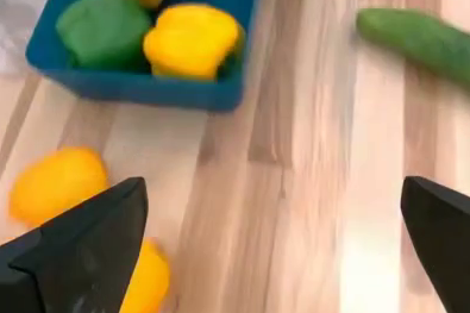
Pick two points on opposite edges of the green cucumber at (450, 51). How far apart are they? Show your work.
Actual size ≈ 3.9 cm
Endpoints: (439, 74), (461, 31)
Apparent size = sqrt((461 - 439)^2 + (74 - 31)^2) = 48 px
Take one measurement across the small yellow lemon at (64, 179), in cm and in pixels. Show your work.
Actual size ≈ 7.5 cm
Endpoints: (10, 208), (100, 160)
Apparent size = sqrt((100 - 10)^2 + (208 - 160)^2) = 102 px
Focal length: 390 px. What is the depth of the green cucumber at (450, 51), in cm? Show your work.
Distance from the camera = focal length * actual size / apparent size = 390 * 3.9 / 48 = 31.7 cm
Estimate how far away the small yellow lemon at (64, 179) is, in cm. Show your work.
Distance from the camera = focal length * actual size / apparent size = 390 * 7.5 / 102 = 28.7 cm
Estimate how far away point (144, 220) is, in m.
0.105
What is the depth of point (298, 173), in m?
0.328
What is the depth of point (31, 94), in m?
0.380
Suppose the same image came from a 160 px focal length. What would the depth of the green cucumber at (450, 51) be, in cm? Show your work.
Distance from the camera = focal length * actual size / apparent size = 160 * 3.9 / 48 = 13.0 cm
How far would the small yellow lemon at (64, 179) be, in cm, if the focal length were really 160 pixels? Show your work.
Distance from the camera = focal length * actual size / apparent size = 160 * 7.5 / 102 = 11.8 cm
